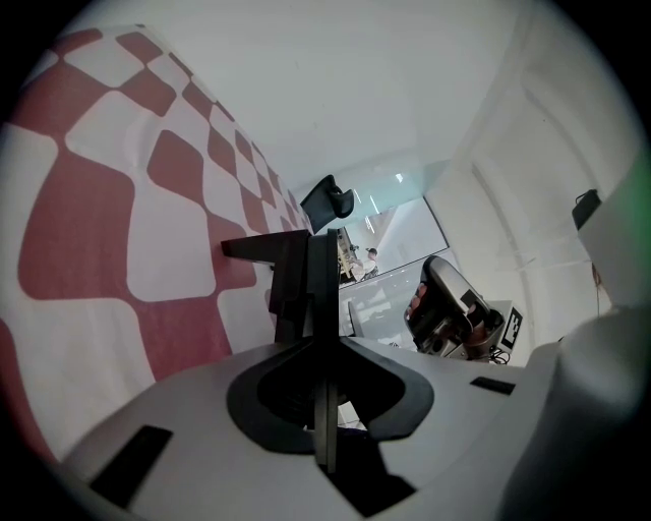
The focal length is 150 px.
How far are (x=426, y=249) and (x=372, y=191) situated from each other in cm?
122.1

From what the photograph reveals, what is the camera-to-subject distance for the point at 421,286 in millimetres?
201

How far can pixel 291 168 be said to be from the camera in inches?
41.14

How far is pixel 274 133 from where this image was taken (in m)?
0.74

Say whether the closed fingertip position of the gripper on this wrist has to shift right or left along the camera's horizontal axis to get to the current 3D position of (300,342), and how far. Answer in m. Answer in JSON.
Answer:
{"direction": "left", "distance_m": 0.024}

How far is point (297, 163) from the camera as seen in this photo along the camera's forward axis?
3.337ft

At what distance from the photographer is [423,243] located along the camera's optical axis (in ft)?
6.87

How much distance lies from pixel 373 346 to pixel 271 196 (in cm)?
35.9

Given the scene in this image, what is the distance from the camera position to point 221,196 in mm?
162

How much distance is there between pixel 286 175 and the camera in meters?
1.09

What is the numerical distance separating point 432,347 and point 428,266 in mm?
126

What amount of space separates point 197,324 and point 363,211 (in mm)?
2205

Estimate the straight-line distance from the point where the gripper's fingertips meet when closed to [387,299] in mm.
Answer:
2296

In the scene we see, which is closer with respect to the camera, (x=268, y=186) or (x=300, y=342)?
(x=300, y=342)

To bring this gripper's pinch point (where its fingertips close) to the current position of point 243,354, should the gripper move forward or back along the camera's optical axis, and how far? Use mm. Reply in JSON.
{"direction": "back", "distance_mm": 41}

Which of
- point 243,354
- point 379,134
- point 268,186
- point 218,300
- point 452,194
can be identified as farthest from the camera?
point 452,194

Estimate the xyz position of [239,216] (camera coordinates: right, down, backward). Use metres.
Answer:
(-0.118, -0.064, -0.191)

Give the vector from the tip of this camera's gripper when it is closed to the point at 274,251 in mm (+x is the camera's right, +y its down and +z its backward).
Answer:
(-48, -62, -7)

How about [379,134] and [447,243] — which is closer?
[379,134]

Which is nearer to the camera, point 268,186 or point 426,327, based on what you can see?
point 426,327

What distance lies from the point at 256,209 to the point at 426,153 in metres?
1.76

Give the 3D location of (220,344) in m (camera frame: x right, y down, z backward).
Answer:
(-0.084, 0.066, -0.101)

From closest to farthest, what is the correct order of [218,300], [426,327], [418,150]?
[218,300], [426,327], [418,150]

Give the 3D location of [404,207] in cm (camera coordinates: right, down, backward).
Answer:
(132.5, -93.5, -233.6)

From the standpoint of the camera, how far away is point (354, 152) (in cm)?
105.2

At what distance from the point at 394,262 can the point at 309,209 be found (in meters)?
1.86

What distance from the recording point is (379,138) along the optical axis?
963 mm
